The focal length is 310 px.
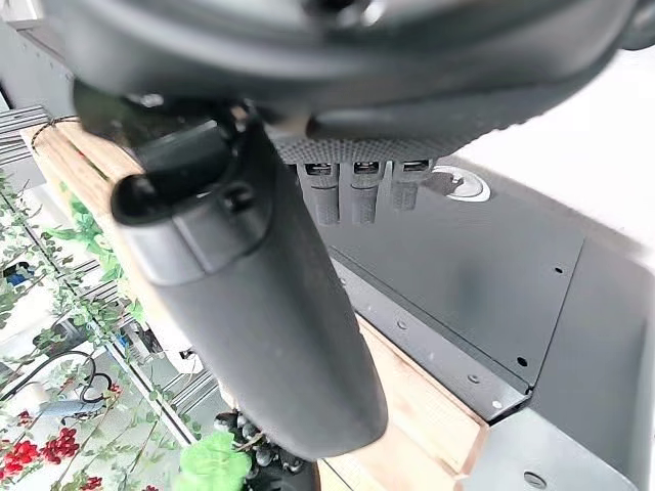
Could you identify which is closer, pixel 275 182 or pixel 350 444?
pixel 275 182

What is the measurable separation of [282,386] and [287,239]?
0.035 meters

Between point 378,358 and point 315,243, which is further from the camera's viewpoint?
point 378,358

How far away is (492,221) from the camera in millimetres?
525

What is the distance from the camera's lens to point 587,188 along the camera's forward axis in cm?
49.8

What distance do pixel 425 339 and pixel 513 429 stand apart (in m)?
0.126

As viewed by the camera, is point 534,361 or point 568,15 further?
point 534,361

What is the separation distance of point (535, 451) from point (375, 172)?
367 millimetres

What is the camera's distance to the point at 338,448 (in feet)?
0.283

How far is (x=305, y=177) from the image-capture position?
0.152m

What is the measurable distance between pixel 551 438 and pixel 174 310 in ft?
1.314

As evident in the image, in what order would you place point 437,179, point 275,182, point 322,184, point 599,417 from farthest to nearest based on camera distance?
point 437,179
point 599,417
point 322,184
point 275,182

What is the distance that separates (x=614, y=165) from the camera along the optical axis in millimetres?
460

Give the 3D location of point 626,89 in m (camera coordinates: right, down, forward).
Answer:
(0.421, -0.230, 0.409)

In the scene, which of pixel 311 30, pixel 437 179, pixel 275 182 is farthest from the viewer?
pixel 437 179

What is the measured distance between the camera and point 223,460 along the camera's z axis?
1.127 feet

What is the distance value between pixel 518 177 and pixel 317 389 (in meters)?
0.626

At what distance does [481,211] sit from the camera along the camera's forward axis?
54.1cm

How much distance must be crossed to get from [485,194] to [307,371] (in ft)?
2.018

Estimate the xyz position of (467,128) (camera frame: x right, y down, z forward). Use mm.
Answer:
(29, -25, 61)

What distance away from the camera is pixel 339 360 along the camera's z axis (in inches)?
2.98

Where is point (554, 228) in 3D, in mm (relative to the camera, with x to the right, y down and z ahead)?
(406, -47, 533)

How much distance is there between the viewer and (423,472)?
354mm
